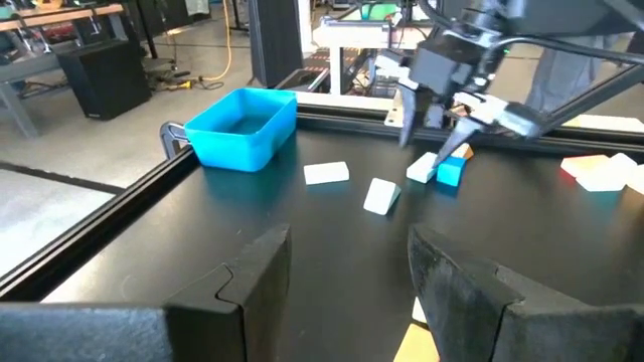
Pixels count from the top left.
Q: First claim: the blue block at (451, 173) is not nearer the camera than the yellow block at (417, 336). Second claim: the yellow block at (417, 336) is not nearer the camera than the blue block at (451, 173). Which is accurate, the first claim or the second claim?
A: the first claim
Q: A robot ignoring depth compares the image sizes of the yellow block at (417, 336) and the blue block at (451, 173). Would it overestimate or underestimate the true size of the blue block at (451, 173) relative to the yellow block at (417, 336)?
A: underestimate
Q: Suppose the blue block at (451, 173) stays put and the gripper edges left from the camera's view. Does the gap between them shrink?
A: no
